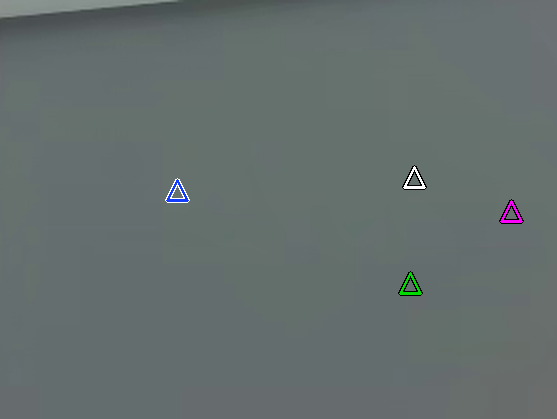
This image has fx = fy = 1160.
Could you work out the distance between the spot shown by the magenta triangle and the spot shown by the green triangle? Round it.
approx. 0.05 meters
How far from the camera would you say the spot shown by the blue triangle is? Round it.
approx. 0.48 meters
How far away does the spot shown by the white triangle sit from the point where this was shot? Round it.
approx. 0.45 meters
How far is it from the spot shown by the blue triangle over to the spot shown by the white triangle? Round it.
approx. 0.10 meters
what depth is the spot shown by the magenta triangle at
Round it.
approx. 0.43 meters
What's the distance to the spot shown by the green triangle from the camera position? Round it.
approx. 0.44 meters
